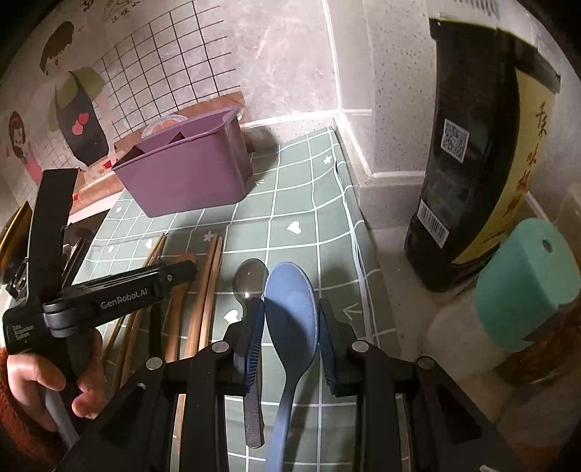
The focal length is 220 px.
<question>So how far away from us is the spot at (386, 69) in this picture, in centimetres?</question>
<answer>11.0 cm.</answer>
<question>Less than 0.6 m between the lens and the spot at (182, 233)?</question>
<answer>Yes.</answer>
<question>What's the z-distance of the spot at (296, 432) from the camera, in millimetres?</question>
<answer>111 mm.</answer>
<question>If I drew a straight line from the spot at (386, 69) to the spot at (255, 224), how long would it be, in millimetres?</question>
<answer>199 mm.</answer>
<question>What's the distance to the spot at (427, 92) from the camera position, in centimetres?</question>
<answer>11.6 cm.</answer>
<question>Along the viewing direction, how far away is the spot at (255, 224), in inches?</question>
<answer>9.6 in.</answer>
